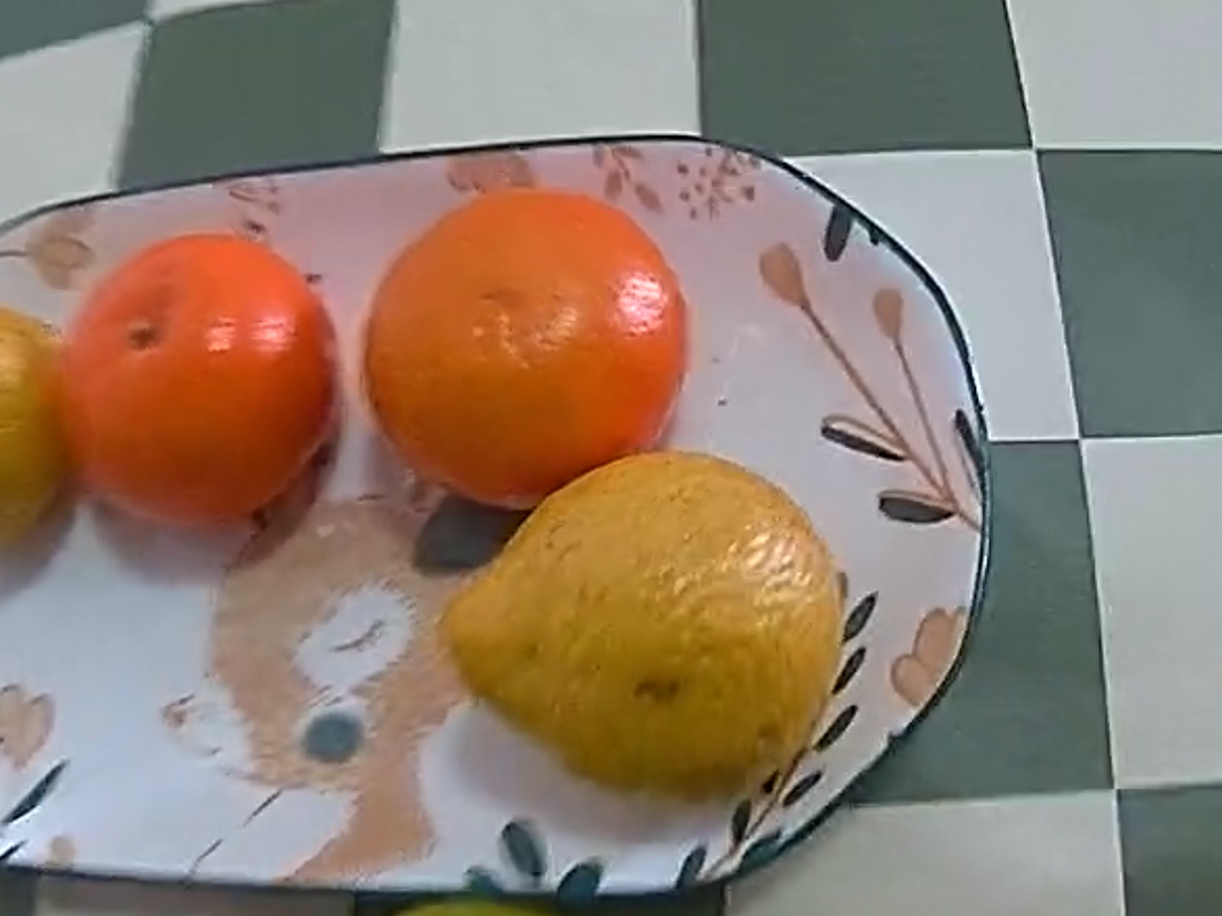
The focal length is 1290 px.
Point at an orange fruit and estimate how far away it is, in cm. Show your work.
Pixel: (531, 323)
Edges: (375, 414), (668, 270)
Apparent span = √((668 - 375)² + (414 - 270)²) = 326 px
True span ≈ 6.1 cm
Distance = focal length × true span / apparent span = 1290 × 6.1 / 326 = 24.1 cm
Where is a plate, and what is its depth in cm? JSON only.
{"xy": [92, 700], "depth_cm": 26.2}
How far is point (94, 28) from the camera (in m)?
0.322
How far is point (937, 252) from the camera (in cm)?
28.2
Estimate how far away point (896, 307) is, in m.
0.252
